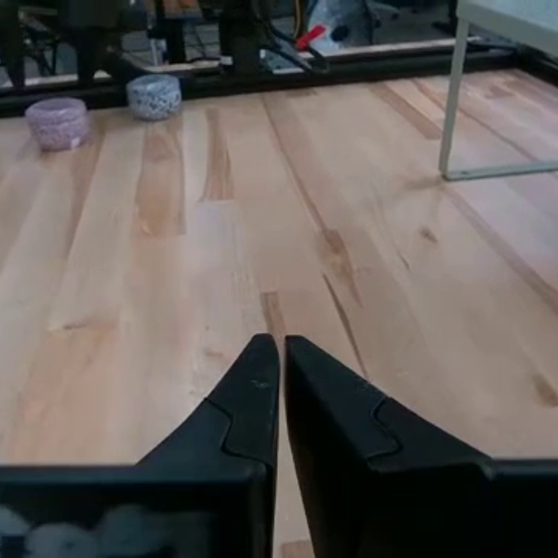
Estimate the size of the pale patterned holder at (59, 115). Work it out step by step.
Real size ≈ 5.8 cm
Edge pixels: (32, 130), (88, 117)
Size in the image = sqrt((88 - 32)^2 + (130 - 117)^2) = 57 px
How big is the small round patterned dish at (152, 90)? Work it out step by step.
Real size ≈ 6.1 cm
Edge pixels: (127, 97), (180, 97)
Size in the image = 180 - 127 = 53 px
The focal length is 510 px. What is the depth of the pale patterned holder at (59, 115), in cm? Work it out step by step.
Depth = focal length * real size / size in the image = 510 * 5.8 / 57 = 51.9 cm
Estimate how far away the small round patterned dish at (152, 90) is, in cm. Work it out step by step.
Depth = focal length * real size / size in the image = 510 * 6.1 / 53 = 58.7 cm
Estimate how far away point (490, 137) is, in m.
0.490
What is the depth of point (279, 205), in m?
0.407
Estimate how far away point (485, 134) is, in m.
0.497
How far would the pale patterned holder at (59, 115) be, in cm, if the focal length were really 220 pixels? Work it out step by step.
Depth = focal length * real size / size in the image = 220 * 5.8 / 57 = 22.4 cm
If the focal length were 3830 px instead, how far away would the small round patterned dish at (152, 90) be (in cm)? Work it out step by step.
Depth = focal length * real size / size in the image = 3830 * 6.1 / 53 = 440.8 cm
